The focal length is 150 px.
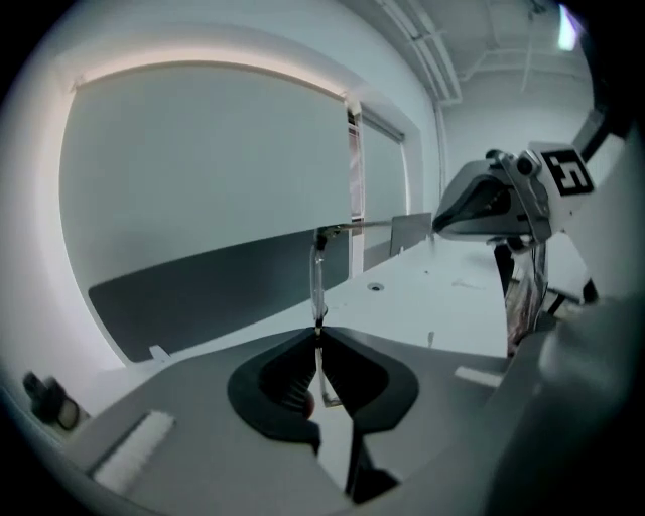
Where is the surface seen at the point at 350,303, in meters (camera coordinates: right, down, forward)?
(0.099, 0.158, 0.492)

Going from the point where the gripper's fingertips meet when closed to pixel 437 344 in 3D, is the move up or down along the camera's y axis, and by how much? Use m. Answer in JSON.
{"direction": "down", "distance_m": 0.163}

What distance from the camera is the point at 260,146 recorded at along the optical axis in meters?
0.445

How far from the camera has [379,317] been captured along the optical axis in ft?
1.367

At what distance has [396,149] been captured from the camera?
1094 mm

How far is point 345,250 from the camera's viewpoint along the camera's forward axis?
57.3 cm

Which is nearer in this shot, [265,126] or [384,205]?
[265,126]

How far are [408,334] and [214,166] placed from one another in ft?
2.429

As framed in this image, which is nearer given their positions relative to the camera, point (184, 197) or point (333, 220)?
point (184, 197)

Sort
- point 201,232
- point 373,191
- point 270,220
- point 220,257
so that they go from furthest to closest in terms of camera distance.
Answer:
point 373,191 → point 270,220 → point 201,232 → point 220,257

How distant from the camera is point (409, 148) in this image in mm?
1126

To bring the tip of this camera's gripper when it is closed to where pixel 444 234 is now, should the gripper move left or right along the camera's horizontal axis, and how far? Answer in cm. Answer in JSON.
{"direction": "right", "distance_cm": 11.0}

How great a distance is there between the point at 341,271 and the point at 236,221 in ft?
1.385

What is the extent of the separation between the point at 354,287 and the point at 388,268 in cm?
24.5

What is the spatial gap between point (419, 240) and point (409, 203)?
477mm

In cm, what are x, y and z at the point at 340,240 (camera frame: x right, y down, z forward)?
(7.1, -6.0, 54.4)

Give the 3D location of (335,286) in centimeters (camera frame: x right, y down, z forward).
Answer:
(5.7, 11.8, 59.1)

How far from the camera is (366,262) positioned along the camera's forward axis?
3.624 ft

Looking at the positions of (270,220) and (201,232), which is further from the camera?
(270,220)

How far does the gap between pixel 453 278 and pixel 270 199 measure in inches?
32.56

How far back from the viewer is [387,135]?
97.2cm

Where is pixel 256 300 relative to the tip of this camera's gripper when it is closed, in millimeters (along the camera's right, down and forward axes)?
(-188, 71, 291)

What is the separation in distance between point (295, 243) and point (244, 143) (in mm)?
388

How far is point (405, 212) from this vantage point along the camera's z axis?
1.364 metres

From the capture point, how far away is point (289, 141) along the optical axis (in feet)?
1.664

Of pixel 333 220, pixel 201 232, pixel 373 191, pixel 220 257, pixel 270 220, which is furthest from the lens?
pixel 373 191

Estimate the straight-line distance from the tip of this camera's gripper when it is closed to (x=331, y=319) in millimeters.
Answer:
349
